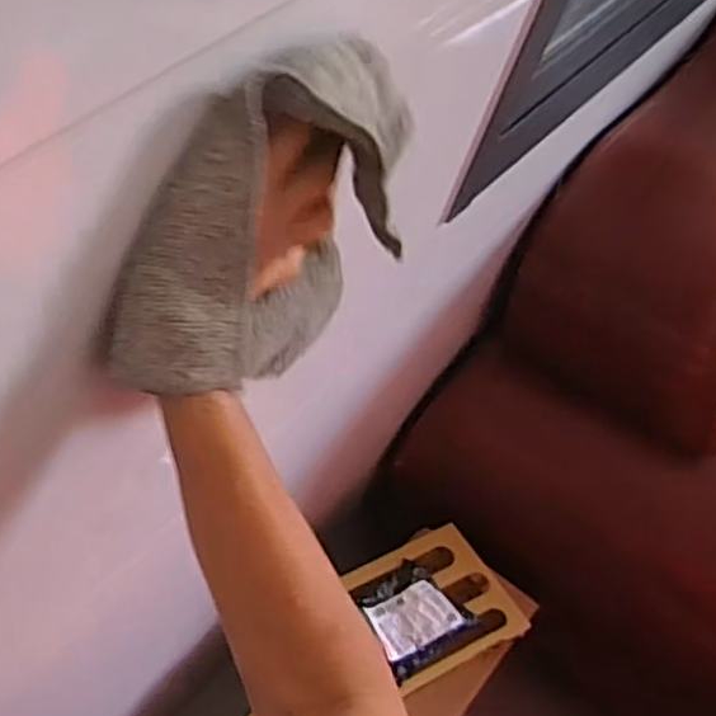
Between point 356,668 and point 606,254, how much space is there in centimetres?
77.4

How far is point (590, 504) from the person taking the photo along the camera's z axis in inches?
51.94

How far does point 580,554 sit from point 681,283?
1.797 ft

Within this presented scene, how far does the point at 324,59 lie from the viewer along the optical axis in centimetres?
36.1

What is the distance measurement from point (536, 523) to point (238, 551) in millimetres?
1106

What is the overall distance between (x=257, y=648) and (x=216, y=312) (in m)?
0.160

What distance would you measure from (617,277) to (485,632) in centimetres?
46.0

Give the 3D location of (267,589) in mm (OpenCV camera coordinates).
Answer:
(-44, 111, 353)

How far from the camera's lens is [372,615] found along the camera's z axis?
39.40 inches

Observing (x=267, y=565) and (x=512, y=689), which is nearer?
(x=267, y=565)

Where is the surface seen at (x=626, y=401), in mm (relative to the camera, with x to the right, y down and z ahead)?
(323, 72, 1119)

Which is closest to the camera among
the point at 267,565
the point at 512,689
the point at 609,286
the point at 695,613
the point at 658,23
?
the point at 267,565

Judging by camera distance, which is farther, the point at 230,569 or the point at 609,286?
the point at 609,286

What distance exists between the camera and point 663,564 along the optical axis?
1.249 meters

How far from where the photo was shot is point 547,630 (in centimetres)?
140.4

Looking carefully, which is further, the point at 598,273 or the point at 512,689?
the point at 512,689

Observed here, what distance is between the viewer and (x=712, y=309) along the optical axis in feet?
3.129

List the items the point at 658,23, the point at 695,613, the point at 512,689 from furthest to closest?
1. the point at 512,689
2. the point at 695,613
3. the point at 658,23

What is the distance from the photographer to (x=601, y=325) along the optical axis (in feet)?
3.557

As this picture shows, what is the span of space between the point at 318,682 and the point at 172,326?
6.86 inches

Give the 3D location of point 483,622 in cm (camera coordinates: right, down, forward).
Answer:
(14.9, 34.9, 102.5)

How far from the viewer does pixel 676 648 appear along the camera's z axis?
125.7 centimetres

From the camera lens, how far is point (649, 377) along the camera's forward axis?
106.5cm
